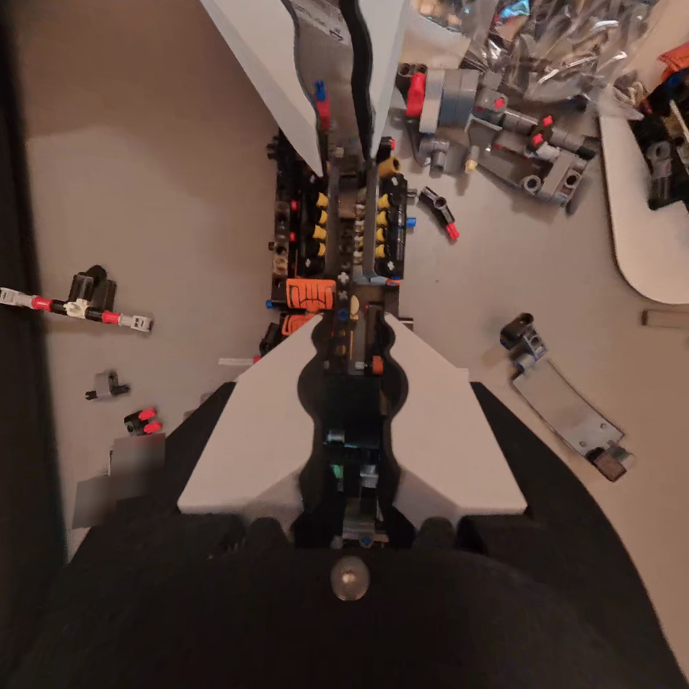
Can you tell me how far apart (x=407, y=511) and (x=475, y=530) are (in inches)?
0.66

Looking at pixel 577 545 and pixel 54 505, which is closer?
pixel 577 545

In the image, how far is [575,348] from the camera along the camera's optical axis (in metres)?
0.177

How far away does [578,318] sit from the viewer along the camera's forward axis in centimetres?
17.8

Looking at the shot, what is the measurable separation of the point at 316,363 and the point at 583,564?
0.075m

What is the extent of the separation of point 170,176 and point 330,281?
0.421ft

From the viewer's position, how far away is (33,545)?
7.37 inches

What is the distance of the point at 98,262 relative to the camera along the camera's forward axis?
0.670ft

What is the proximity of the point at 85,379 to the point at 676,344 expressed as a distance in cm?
33.4

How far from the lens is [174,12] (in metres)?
0.204

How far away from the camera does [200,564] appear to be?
51 millimetres

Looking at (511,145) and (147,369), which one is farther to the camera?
(147,369)

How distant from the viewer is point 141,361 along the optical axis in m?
0.200

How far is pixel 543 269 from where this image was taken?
180 millimetres

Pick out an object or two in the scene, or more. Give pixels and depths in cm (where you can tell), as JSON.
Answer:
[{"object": "clear curved panel", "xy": [566, 415]}, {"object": "grey sub-assembly", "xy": [515, 137], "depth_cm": 17.5}]

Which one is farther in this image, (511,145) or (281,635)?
(511,145)

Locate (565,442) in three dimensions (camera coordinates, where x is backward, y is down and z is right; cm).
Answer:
(-17.5, 5.3, 11.9)

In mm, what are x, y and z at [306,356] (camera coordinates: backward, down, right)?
(-105, 4, -12)
